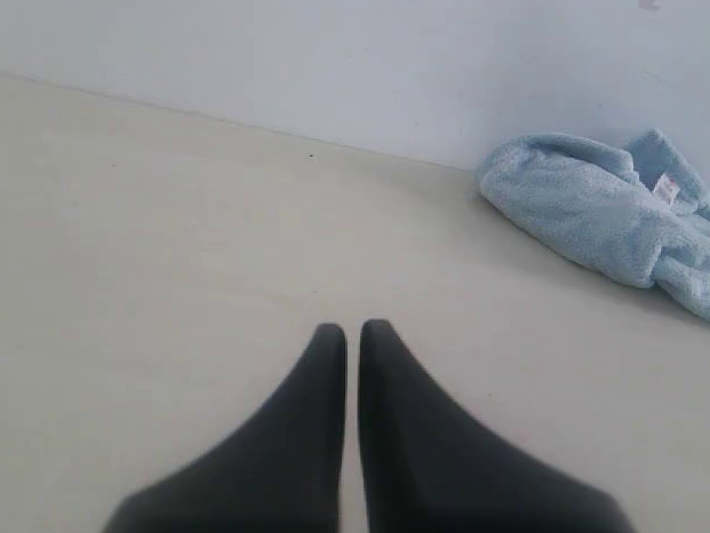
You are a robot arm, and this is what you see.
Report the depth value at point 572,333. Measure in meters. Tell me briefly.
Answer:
Looking through the camera, point 572,333 is about 0.455 meters away.
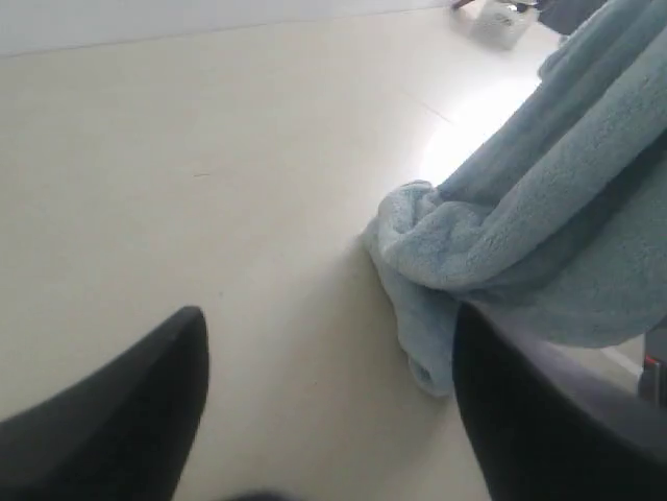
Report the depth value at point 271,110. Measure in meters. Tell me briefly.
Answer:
Looking through the camera, point 271,110 is about 0.631 meters away.
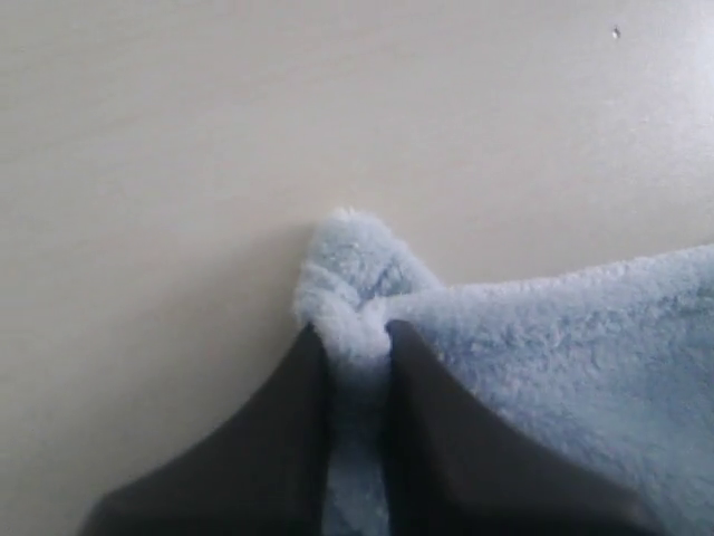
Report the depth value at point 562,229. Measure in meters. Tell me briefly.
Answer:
Looking through the camera, point 562,229 is about 0.161 meters away.
